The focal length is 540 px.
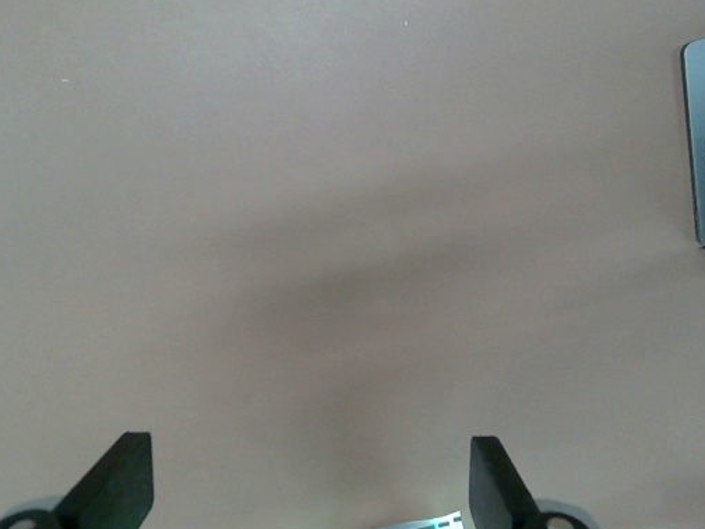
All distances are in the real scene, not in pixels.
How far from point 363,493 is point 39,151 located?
0.524 metres

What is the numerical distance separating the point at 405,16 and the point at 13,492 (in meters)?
0.701

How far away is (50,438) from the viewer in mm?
632

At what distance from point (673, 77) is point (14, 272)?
697 mm

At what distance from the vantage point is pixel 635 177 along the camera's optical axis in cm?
54.6

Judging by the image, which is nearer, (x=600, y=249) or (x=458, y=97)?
(x=458, y=97)

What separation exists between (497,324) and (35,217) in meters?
0.500

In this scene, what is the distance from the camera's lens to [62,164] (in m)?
0.531

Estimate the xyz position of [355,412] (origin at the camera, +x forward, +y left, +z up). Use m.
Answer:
(0.628, -0.003, -0.169)

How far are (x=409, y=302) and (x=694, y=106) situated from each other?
1.116 ft

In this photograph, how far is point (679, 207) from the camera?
55.7 centimetres

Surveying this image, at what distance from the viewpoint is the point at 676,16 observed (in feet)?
1.633

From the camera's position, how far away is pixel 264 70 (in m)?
0.506

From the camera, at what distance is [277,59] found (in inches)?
19.81

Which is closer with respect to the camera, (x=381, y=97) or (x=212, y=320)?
(x=381, y=97)

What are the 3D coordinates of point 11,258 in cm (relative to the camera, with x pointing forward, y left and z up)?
(56.1, 35.8, 0.6)

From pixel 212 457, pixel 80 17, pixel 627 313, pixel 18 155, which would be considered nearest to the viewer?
pixel 80 17

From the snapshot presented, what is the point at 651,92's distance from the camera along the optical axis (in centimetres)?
52.0

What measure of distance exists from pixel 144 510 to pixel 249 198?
0.422 meters

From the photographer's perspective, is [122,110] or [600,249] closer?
[122,110]

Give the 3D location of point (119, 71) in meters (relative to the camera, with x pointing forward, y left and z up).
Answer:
(0.504, 0.222, 0.184)

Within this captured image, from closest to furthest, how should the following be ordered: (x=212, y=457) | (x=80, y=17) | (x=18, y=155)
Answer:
(x=80, y=17) < (x=18, y=155) < (x=212, y=457)

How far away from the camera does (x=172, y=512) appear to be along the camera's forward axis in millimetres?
669
